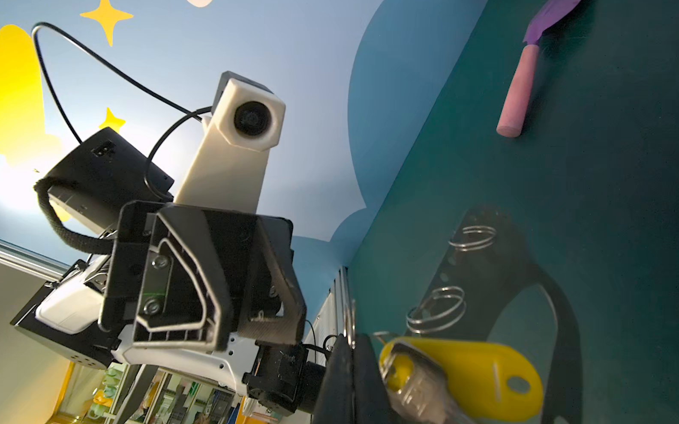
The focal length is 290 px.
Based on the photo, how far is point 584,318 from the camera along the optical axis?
196 millimetres

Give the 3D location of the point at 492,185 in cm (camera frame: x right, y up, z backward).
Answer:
(18.0, 3.1, -33.1)

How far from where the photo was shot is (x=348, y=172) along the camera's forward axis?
0.700 metres

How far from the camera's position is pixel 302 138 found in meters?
0.671

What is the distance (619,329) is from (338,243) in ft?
1.999

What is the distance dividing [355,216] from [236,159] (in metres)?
0.577

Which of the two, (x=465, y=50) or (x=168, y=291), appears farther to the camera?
(x=465, y=50)

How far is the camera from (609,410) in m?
0.170

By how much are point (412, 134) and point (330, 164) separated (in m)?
0.205

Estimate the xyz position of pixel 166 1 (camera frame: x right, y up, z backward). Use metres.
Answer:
(-0.356, 0.406, -0.569)

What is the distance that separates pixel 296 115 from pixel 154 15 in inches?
13.43

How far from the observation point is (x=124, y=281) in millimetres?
153

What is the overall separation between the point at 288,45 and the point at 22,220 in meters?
0.736

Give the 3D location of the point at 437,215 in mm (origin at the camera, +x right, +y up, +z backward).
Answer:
(146, -3, -424)

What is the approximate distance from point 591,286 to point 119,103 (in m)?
0.832

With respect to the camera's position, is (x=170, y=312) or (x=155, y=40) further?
(x=155, y=40)

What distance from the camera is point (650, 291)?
0.550 feet

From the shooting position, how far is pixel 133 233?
0.155 meters

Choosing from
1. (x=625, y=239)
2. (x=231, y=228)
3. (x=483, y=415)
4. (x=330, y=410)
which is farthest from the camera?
(x=625, y=239)

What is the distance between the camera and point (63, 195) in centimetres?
21.6

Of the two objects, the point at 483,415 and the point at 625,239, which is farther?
the point at 625,239

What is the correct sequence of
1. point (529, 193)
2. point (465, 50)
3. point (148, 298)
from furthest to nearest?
point (465, 50)
point (529, 193)
point (148, 298)

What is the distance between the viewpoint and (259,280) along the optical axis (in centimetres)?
16.7
